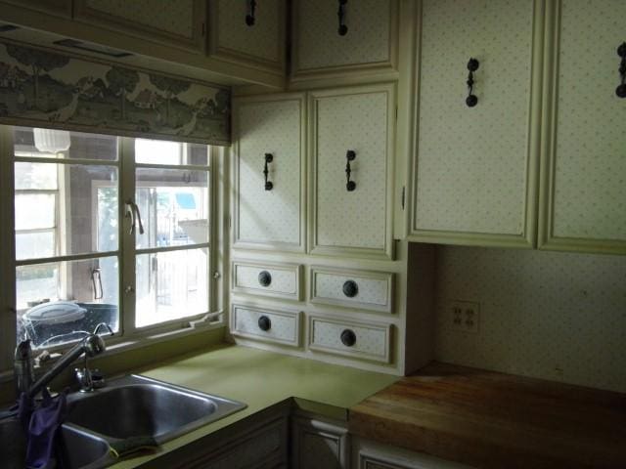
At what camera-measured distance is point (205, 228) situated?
2566 mm

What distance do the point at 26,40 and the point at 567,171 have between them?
1.59 m

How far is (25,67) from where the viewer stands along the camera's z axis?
1.80 meters

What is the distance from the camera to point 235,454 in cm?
178

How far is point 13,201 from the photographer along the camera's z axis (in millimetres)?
1855

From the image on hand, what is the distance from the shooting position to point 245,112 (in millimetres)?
2492

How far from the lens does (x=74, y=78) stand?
1936mm

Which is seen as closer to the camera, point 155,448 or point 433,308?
point 155,448

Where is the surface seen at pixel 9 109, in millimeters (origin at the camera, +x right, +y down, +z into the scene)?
(-872, -358, 1770)

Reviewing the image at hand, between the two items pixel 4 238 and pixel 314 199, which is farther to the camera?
pixel 314 199

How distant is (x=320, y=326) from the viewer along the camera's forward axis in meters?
2.35

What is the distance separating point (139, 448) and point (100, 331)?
0.73 m

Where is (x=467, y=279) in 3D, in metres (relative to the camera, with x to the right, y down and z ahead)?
(0.57, 0.17, 2.28)

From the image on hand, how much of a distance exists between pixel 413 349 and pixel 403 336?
3.4 inches

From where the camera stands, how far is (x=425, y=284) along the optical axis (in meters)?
2.27

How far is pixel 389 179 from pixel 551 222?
1.91 ft

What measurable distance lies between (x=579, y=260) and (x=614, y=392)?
0.44m

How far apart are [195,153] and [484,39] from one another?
120 centimetres

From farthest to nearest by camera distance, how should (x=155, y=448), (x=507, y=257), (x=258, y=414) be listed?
(x=507, y=257) → (x=258, y=414) → (x=155, y=448)

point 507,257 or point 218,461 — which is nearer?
point 218,461

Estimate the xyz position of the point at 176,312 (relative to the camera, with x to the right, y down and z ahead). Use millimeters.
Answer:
(-542, 309, 2447)

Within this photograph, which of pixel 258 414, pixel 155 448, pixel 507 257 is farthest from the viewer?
pixel 507 257

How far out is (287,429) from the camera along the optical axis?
198 centimetres
